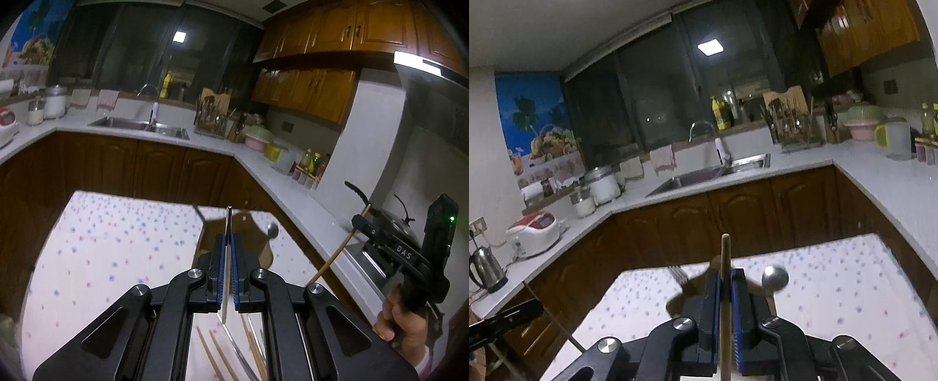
Which one's further back, the spoon at (775, 277) or the rice cooker at (533, 231)?
rice cooker
Which is at a greater distance from the camera, the spot at (619, 198) or the fork at (677, 273)?
spot at (619, 198)
Quick one: depth of the spot at (770, 144)? In cm, please. Leave out the unit.
171
In this photo, does the spot at (705, 215) lie less than 180 cm from the point the shot was taken from?
yep
